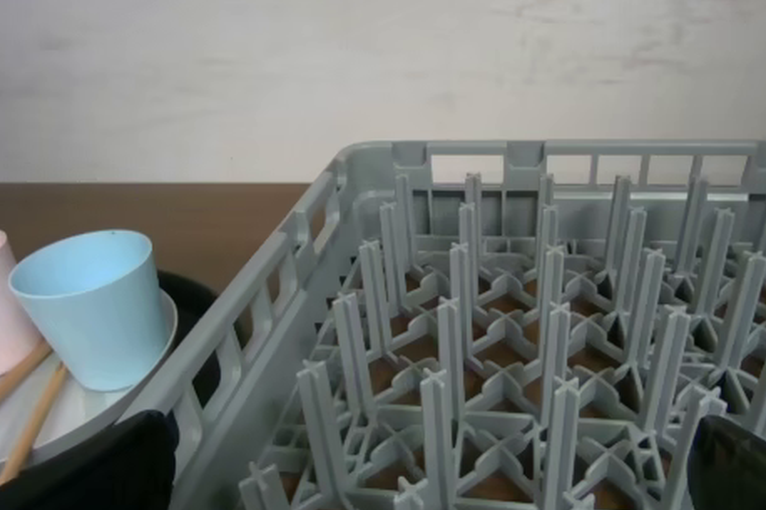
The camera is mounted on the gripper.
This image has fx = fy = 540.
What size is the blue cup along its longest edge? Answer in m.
0.101 meters or so.

